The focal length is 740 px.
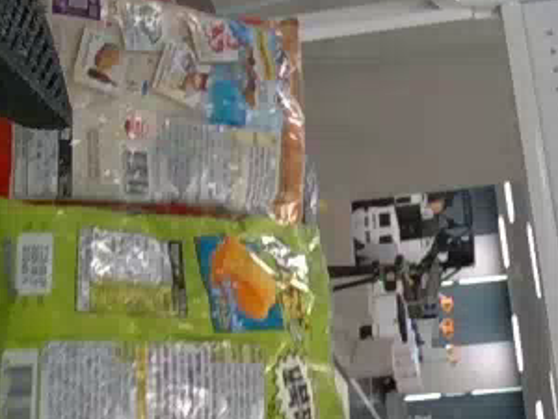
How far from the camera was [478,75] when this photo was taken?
2042 mm

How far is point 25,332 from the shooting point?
41.0 centimetres

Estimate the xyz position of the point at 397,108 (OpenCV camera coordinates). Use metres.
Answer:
(0.350, -0.294, 2.187)

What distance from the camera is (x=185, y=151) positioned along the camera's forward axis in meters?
0.51

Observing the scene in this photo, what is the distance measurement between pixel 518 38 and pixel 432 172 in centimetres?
197.2

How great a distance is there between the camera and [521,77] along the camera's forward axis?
52.3 centimetres

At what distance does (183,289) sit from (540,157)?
0.836 feet

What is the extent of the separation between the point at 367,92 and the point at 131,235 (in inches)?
68.37

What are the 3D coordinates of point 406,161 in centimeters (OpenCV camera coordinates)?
(42.2, -15.8, 242.4)

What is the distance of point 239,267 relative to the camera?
1.561 ft

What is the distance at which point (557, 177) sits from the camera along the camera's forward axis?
48.6 centimetres

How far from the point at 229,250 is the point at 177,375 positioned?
93mm

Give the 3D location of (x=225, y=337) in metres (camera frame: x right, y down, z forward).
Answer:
(-0.032, 0.079, 0.446)

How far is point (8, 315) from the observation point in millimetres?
415

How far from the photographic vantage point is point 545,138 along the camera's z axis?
0.50 metres

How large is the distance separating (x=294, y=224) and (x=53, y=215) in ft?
0.54

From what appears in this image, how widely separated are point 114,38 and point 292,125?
5.20 inches

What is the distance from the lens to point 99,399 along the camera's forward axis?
0.40m
